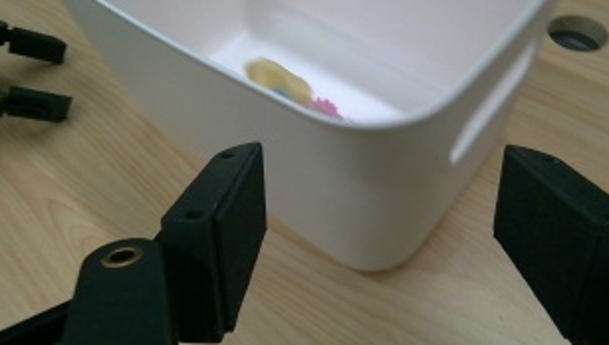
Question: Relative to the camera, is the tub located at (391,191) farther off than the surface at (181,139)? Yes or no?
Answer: No

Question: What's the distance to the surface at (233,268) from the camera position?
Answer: 8.0 centimetres

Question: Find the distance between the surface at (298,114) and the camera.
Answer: 14.0 centimetres

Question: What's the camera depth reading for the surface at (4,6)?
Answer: 47.6 centimetres

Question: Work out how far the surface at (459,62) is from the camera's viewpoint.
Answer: 29.9 centimetres

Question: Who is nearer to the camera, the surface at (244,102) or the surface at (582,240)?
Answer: The surface at (582,240)

